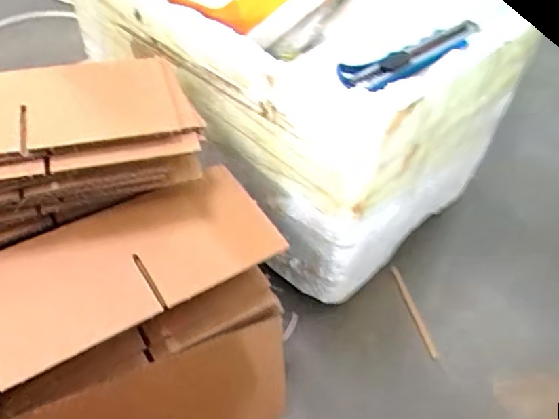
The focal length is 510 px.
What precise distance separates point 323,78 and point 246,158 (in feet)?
0.42

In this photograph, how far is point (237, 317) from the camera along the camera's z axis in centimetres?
49.4

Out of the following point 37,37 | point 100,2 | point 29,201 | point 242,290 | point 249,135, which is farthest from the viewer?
point 37,37

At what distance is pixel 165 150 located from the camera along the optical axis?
45.6 cm

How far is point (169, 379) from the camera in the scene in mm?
462

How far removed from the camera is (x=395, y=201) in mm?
564

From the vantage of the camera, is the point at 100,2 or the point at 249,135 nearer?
the point at 249,135

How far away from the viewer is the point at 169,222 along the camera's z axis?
1.643ft

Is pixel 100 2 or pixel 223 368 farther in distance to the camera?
pixel 100 2

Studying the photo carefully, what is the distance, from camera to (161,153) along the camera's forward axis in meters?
0.46

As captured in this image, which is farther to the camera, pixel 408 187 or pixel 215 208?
pixel 408 187

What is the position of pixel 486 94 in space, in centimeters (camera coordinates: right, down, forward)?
(23.2, -12.9, 57.4)

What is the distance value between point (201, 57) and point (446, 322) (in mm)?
438

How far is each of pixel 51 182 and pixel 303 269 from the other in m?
0.30

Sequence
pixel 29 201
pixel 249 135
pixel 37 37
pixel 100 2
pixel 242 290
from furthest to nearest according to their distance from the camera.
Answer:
pixel 37 37 > pixel 100 2 > pixel 249 135 > pixel 242 290 > pixel 29 201

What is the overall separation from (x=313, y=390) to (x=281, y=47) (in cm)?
38.3

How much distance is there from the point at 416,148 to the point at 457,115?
7.4 cm

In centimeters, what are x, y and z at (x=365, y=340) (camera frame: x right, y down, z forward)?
(10.2, 15.5, 60.4)

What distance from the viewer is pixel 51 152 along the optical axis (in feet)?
1.44

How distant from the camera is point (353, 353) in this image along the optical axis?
59.0cm

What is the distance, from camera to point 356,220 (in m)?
0.52

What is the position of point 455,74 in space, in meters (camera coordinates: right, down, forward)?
(0.167, -0.128, 0.486)

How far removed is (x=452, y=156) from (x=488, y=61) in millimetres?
149
